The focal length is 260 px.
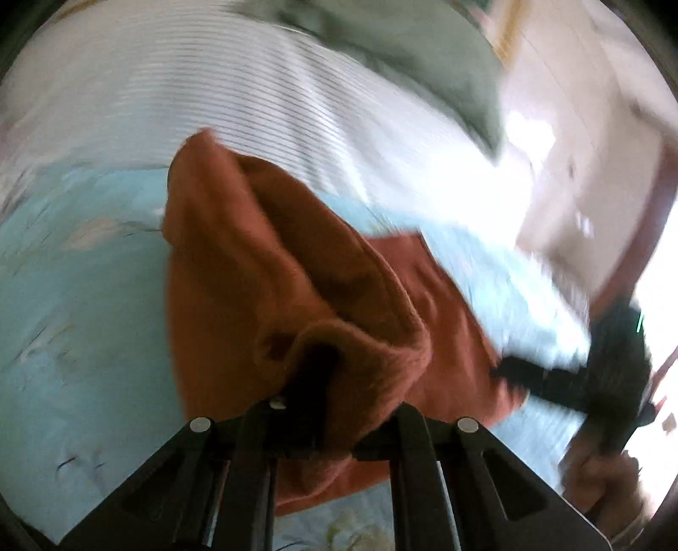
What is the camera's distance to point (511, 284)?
47.4 cm

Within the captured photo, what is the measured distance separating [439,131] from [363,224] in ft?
0.924

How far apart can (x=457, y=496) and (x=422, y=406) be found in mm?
182

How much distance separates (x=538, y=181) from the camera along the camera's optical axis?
828 millimetres

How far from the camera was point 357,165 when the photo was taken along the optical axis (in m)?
0.435

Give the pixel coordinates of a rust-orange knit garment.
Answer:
[271,271]

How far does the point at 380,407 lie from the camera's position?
0.073 m

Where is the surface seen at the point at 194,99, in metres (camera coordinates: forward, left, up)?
(0.273, 0.205, 0.274)

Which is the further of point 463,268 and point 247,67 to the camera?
point 463,268

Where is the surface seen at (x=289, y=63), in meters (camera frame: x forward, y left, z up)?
(0.284, 0.067, 0.332)

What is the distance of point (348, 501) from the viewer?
150mm

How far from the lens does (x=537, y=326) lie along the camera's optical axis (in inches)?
15.50

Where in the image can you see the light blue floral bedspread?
(81, 297)

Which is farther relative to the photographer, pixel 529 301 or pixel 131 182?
pixel 529 301

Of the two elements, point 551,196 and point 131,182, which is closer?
point 131,182

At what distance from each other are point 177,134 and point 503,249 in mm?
781

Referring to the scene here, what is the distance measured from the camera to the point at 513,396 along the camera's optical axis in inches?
9.31

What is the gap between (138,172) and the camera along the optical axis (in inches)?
11.94

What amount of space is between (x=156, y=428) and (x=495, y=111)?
29.64 inches
